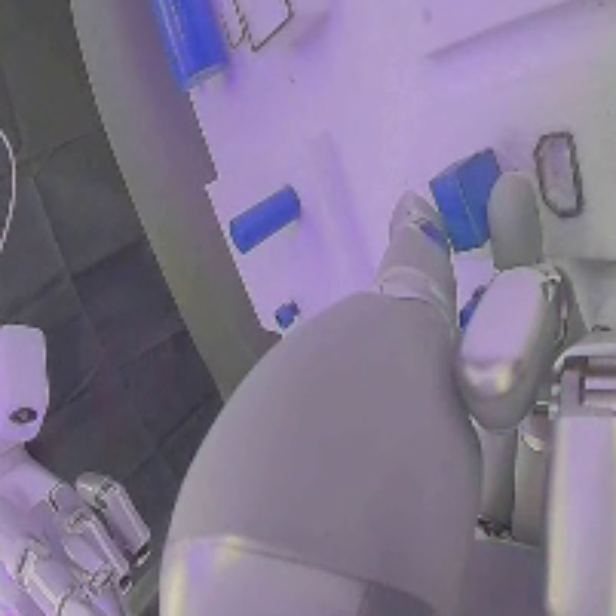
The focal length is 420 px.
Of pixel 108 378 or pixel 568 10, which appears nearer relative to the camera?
pixel 568 10

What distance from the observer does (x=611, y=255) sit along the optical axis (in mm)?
103

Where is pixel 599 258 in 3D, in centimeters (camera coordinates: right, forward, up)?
(9.1, 10.8, 1.3)

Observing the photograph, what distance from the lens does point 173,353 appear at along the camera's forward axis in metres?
1.214

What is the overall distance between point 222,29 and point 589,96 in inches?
8.11

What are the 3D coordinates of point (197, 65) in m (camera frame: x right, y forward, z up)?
(-0.070, 0.231, 0.111)

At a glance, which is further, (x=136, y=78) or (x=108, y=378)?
(x=108, y=378)

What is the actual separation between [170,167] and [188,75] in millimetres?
212

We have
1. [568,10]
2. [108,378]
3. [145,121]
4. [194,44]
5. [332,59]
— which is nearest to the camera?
[568,10]

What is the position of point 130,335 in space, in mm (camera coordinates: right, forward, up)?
(-486, 1110, -59)

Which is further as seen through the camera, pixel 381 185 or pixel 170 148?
pixel 170 148

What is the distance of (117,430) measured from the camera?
1.112 meters

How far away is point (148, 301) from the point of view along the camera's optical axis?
1.138 metres

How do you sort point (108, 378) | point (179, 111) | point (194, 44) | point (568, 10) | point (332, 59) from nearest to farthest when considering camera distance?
1. point (568, 10)
2. point (332, 59)
3. point (194, 44)
4. point (179, 111)
5. point (108, 378)

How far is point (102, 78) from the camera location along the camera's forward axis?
0.512m

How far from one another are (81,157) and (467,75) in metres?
1.059

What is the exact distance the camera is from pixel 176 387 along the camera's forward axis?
1237 millimetres

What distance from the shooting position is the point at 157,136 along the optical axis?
42.3 cm

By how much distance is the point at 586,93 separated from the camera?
0.090 metres

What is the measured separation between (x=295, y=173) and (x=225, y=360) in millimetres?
397

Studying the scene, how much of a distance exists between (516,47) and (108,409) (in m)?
1.188

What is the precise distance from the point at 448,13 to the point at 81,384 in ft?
3.735

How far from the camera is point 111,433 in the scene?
1.099m
